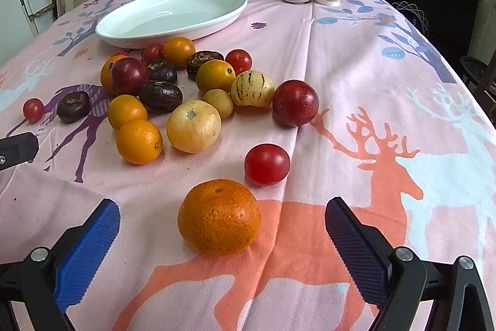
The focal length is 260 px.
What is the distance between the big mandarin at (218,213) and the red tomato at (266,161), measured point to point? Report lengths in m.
0.057 meters
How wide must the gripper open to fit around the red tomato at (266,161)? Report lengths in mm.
31 millimeters
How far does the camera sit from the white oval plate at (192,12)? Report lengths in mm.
433 millimeters
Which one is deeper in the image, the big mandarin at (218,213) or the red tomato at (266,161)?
the red tomato
